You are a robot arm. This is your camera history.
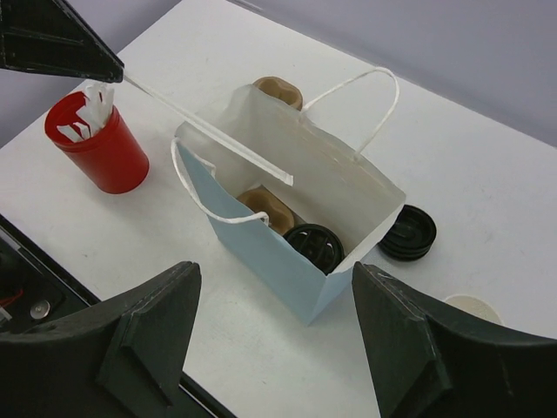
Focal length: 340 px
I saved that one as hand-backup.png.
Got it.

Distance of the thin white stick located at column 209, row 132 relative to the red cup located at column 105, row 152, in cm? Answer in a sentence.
The distance of the red cup located at column 105, row 152 from the thin white stick located at column 209, row 132 is about 28.3 centimeters.
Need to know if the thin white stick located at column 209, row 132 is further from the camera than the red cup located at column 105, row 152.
No.
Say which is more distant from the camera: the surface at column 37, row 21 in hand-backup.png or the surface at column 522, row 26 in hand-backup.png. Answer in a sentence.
Out of the surface at column 37, row 21 in hand-backup.png and the surface at column 522, row 26 in hand-backup.png, the one further from the camera is the surface at column 522, row 26 in hand-backup.png.
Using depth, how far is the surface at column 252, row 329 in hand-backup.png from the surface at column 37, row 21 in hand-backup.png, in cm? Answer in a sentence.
The estimated distance from the surface at column 37, row 21 in hand-backup.png to the surface at column 252, row 329 in hand-backup.png is 44.2 centimeters.
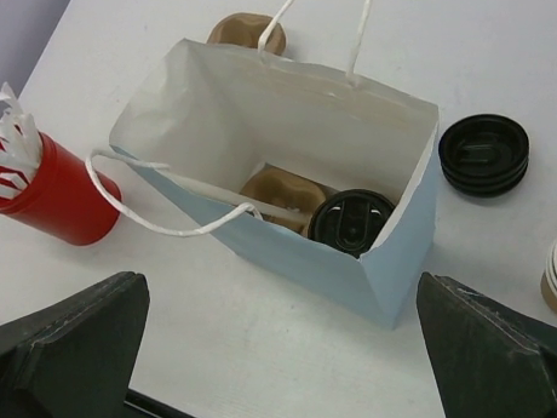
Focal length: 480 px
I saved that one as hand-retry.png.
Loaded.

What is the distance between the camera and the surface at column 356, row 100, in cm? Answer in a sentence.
From where the picture was taken, the surface at column 356, row 100 is about 34.2 centimeters away.
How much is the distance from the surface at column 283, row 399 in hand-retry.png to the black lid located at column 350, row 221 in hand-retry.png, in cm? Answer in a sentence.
The Euclidean distance from the surface at column 283, row 399 in hand-retry.png to the black lid located at column 350, row 221 in hand-retry.png measures 21.7 centimeters.
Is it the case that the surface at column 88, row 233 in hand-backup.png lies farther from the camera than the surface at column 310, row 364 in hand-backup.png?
Yes.
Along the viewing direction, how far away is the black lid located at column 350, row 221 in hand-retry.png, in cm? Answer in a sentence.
The range from the camera to the black lid located at column 350, row 221 in hand-retry.png is 43.7 centimeters.
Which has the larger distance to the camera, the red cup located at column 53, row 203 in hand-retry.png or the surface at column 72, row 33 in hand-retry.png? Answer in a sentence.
Checking the red cup located at column 53, row 203 in hand-retry.png against the surface at column 72, row 33 in hand-retry.png, the farther from the camera turns out to be the surface at column 72, row 33 in hand-retry.png.
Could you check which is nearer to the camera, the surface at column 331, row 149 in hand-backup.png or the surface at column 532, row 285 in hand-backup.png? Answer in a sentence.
From the camera's viewpoint, the closer of the surface at column 331, row 149 in hand-backup.png and the surface at column 532, row 285 in hand-backup.png is the surface at column 331, row 149 in hand-backup.png.
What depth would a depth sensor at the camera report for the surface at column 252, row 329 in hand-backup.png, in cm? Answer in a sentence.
The distance from the camera to the surface at column 252, row 329 in hand-backup.png comes out to 51.8 centimeters.
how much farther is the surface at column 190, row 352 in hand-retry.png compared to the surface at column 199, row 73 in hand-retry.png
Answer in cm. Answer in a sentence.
The camera's distance to the surface at column 190, row 352 in hand-retry.png is greater than its distance to the surface at column 199, row 73 in hand-retry.png by 16.2 centimeters.
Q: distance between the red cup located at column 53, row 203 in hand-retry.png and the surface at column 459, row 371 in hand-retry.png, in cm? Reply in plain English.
Straight-line distance, the red cup located at column 53, row 203 in hand-retry.png to the surface at column 459, row 371 in hand-retry.png: 53.8 centimeters.
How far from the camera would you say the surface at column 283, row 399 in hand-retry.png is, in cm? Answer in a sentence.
Measured from the camera, the surface at column 283, row 399 in hand-retry.png is 51.4 centimeters away.
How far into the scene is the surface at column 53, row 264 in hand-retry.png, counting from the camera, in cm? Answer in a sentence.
As far as I can tell, the surface at column 53, row 264 in hand-retry.png is 66.4 centimeters from the camera.
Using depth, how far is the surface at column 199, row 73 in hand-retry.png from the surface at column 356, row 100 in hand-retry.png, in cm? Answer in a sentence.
The Euclidean distance from the surface at column 199, row 73 in hand-retry.png to the surface at column 356, row 100 in hand-retry.png measures 14.2 centimeters.
